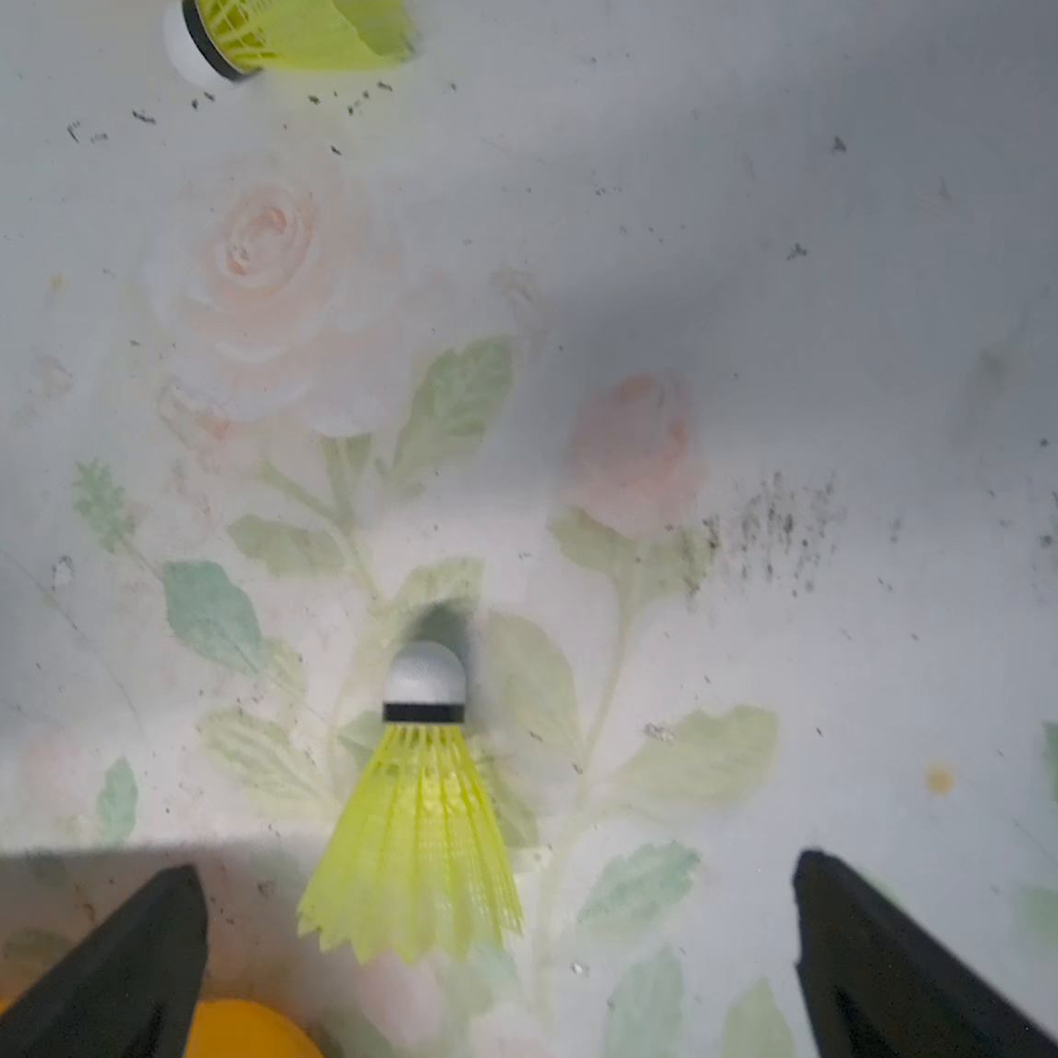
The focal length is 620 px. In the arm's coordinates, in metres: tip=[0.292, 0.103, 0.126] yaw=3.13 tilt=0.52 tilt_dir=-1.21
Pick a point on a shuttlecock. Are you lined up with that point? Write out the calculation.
Shuttlecock: pixel (272, 13)
Where the gripper would land: (553, 702)
Error right in the picture ≈ -0.084 m
Error up in the picture ≈ 0.200 m
Picture right, in the arm's axes = (cos(yaw), sin(yaw)) = (cos(3.13), sin(3.13)) = (-1.000, 0.012)
Picture up, in the arm's axes = (-sin(yaw), cos(yaw)) = (-0.012, -1.000)
Move = error right × picture right + error up × picture up = -0.084 × (-1.000, 0.012) + 0.200 × (-0.012, -1.000) = (0.082, -0.201) m
Goal = tip + move = (0.292, 0.103) + (0.082, -0.201) = (0.374, -0.098) m
Length of the move = √(0.082² + (-0.201)²) = 0.217 m
Lined up (within 0.02 m)? 0.217 ≥ 0.02, so no
